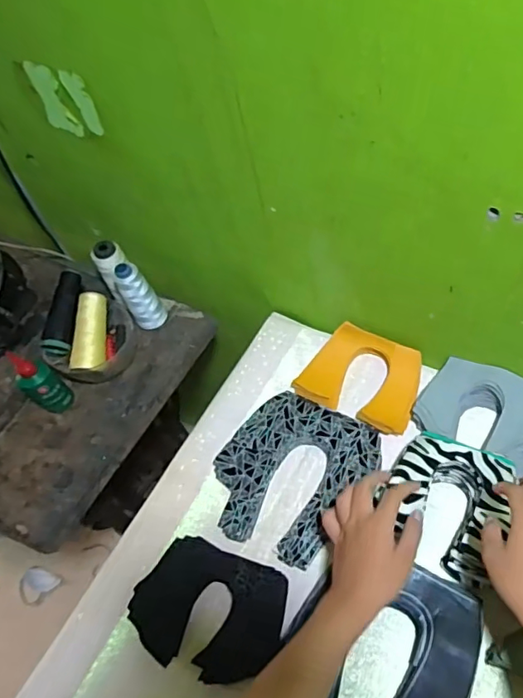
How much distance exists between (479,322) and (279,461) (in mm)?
303

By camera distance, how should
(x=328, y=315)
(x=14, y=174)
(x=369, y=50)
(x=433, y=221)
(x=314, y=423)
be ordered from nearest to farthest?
(x=369, y=50), (x=433, y=221), (x=314, y=423), (x=328, y=315), (x=14, y=174)

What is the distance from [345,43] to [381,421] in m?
0.427

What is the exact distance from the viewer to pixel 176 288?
3.065 feet

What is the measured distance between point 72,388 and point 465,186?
594 mm

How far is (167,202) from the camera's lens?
0.782 m

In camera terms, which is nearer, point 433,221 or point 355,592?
point 355,592

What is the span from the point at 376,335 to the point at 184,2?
0.431 m

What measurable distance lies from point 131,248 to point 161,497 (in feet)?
1.345

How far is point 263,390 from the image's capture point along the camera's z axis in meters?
0.757

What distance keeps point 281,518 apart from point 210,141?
0.441m

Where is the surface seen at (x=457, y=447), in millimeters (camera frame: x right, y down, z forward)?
(237, 117, 601)

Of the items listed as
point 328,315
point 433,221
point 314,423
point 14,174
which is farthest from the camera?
point 14,174

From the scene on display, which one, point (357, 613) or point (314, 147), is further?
point (314, 147)

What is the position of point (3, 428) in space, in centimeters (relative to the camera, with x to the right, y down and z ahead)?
(-33.4, 11.2, 80.8)

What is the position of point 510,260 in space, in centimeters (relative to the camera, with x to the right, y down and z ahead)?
(25.1, -8.8, 50.5)

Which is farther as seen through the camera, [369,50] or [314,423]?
[314,423]

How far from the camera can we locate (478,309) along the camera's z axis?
59.0 centimetres

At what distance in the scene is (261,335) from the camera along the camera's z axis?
2.642ft

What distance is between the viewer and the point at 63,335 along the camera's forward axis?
0.795m

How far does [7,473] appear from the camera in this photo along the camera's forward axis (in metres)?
0.774

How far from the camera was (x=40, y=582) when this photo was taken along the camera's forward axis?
143.6 centimetres

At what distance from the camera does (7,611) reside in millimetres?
1402
